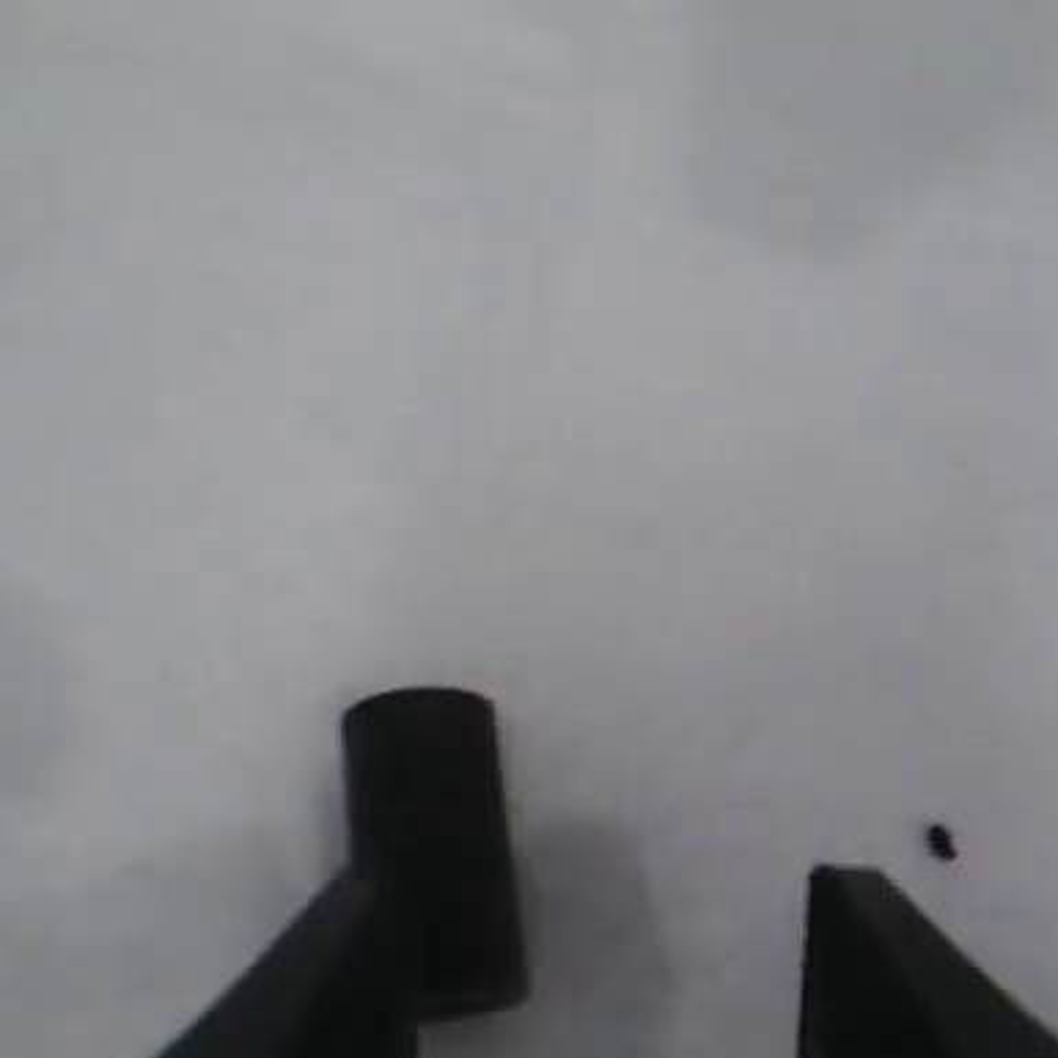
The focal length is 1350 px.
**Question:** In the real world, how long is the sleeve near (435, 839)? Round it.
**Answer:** The overall length of the sleeve near (435, 839) works out to 3 centimeters.

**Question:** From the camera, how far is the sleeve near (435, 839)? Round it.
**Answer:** The camera depth at the sleeve near (435, 839) is 14 centimeters.

